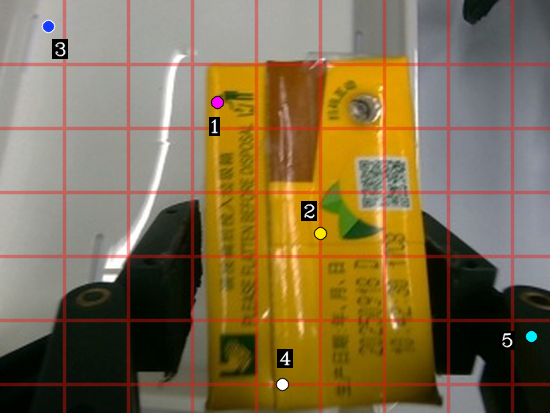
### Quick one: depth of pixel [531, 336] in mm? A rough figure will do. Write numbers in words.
sixty-one millimetres

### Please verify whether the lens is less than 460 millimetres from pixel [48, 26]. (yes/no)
yes

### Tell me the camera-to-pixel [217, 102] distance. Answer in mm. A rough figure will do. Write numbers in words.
eighty-nine millimetres

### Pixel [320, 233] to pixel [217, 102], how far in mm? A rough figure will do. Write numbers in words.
forty millimetres

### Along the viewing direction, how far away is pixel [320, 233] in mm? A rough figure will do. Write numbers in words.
eighty-six millimetres

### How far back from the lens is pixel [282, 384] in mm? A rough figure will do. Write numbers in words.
eighty millimetres

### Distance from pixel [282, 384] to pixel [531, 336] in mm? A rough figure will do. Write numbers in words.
forty-seven millimetres

